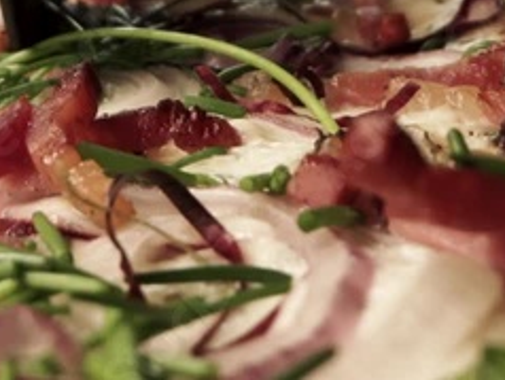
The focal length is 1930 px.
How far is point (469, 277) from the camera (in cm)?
25.0
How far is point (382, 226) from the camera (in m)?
0.27
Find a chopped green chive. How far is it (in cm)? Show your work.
Position in the image: (200, 45)
Endpoints: (13, 54), (336, 122)
Apparent size = √((336 - 13)² + (122 - 54)²) = 330 px
Physical size ≈ 4.9 cm
Depth = focal length × physical size / apparent size = 1930 × 4.9 / 330 = 28.7 cm
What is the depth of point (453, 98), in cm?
30.8
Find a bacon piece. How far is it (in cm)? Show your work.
Position in the image: (442, 75)
Endpoints: (327, 92), (503, 64)
Apparent size = √((503 - 327)² + (92 - 64)²) = 178 px
Physical size ≈ 3.0 cm
Depth = focal length × physical size / apparent size = 1930 × 3.0 / 178 = 32.5 cm
